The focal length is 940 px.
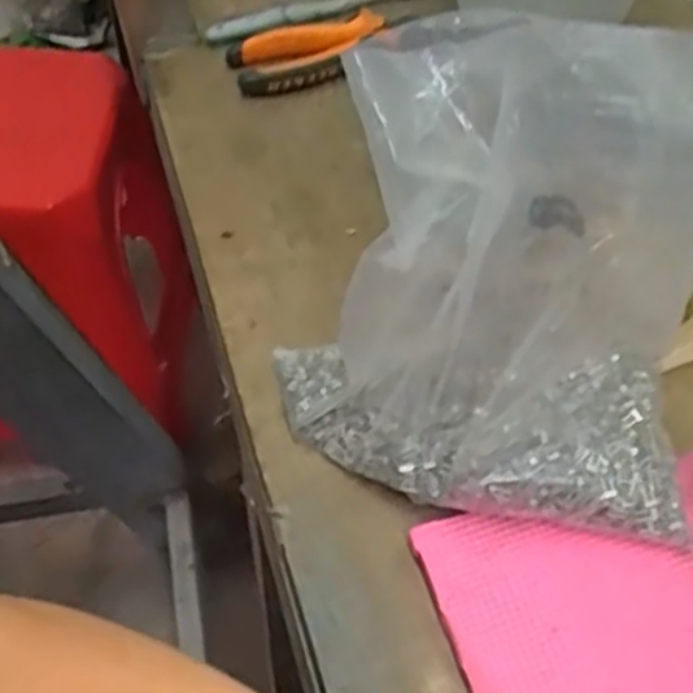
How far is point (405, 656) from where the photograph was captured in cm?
40.9

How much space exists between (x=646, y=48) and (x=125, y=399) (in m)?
0.655

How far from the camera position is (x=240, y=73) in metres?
0.654

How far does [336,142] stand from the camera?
23.98 inches

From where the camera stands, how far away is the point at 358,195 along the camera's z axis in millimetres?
589

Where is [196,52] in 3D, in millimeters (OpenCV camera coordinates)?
(-107, -211, 675)

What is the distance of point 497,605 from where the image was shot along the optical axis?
41.2 centimetres

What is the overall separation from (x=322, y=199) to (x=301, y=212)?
0.058ft

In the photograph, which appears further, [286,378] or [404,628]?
[286,378]

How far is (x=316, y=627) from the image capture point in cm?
41.3

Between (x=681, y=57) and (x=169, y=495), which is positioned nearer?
(x=681, y=57)

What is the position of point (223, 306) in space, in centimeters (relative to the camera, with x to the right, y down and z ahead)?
(-6.8, -2.2, 52.2)

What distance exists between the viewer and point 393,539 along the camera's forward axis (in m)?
0.446

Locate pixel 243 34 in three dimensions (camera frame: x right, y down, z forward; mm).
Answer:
(-74, -224, 676)

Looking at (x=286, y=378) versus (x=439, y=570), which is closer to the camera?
(x=439, y=570)

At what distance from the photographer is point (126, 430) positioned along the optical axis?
0.909m

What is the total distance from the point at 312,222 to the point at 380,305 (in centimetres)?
16.5

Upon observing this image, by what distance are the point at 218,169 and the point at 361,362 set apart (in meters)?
0.217

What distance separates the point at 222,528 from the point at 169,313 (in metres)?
0.287

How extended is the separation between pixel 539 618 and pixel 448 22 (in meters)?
0.263

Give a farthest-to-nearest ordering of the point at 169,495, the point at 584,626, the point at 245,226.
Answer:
the point at 169,495 > the point at 245,226 > the point at 584,626

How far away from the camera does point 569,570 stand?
1.385ft

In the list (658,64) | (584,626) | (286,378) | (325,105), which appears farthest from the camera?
(325,105)
